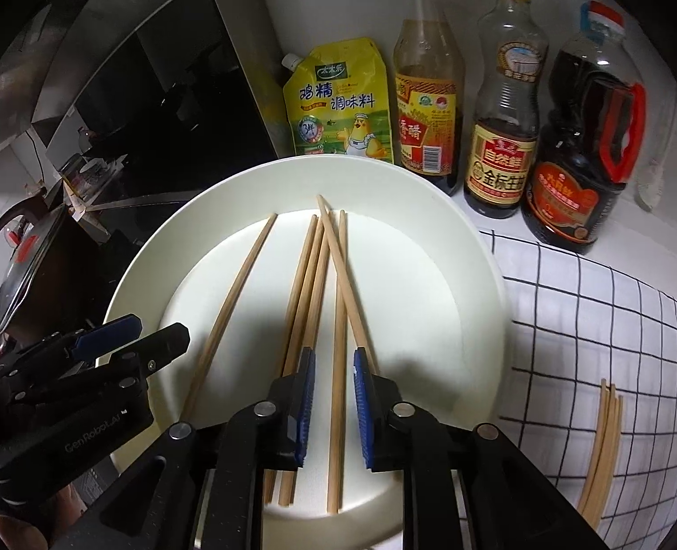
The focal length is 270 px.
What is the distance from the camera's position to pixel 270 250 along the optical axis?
0.802 ft

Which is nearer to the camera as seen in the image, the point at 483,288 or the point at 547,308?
the point at 483,288

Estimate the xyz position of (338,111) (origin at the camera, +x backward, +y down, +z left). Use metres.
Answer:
(-0.275, -0.188, -0.001)

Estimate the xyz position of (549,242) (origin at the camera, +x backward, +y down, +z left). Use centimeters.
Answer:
(-21.3, -3.7, -21.1)

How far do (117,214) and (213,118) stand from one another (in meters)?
0.349

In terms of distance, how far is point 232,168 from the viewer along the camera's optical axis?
1.072 feet

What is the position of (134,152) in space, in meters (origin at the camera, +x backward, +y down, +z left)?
(-0.578, -0.374, 0.590)

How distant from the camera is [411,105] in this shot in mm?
200

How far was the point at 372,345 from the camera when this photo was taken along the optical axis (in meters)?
0.176

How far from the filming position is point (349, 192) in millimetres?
234

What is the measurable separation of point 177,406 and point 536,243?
338mm

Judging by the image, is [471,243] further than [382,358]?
No

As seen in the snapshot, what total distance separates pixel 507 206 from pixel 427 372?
0.191 metres

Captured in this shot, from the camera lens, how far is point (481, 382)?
117 mm

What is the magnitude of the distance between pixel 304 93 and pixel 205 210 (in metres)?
0.177

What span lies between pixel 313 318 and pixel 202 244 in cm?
14.9

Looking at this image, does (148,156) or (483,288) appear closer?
(483,288)

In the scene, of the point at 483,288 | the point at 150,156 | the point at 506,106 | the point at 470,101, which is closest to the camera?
the point at 483,288

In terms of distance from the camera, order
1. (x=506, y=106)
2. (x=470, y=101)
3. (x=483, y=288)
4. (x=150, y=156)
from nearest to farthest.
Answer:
(x=483, y=288)
(x=506, y=106)
(x=470, y=101)
(x=150, y=156)

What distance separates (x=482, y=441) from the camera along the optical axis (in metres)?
0.060

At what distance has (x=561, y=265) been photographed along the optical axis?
0.612ft

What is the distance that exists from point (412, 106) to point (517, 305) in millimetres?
191

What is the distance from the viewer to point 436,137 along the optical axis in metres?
0.215
